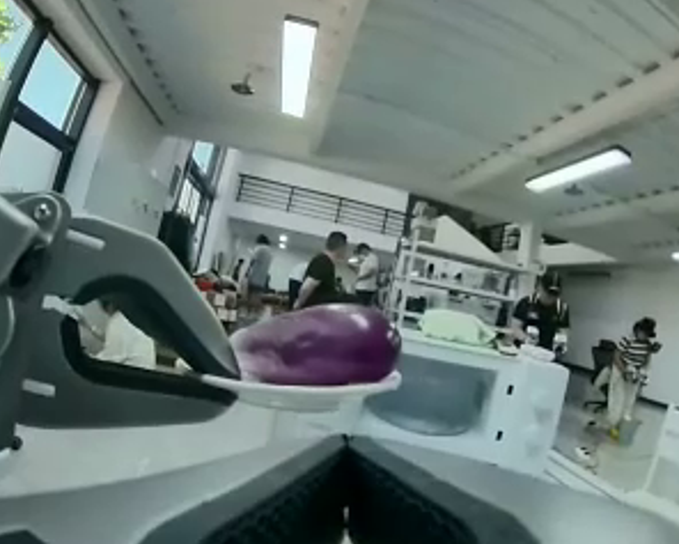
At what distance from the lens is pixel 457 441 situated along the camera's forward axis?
0.709 metres

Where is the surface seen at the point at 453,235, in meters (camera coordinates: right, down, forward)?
(1.436, -0.462, 4.223)

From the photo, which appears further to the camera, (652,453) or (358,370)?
(652,453)

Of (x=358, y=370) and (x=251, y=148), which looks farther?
(x=251, y=148)

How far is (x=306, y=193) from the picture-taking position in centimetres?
441.9

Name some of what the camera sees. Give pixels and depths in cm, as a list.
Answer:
- microwave [475,389]: 80.8 cm
- eggplant [315,347]: 15.9 cm

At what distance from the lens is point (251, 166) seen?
436.9cm

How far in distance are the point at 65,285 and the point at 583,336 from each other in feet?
19.399

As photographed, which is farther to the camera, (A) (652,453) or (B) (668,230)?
(B) (668,230)

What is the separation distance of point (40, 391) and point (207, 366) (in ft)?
0.243

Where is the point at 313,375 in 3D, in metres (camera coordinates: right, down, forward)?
(-0.012, 0.048, 0.158)

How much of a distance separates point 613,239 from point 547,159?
7.971ft

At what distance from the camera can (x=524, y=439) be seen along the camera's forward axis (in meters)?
0.606

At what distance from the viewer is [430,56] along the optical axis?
83.17 inches

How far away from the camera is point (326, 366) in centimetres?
15.5

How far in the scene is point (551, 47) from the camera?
1.700 metres

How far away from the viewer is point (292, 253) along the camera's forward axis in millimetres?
4543

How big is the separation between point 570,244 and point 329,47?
447.1 centimetres
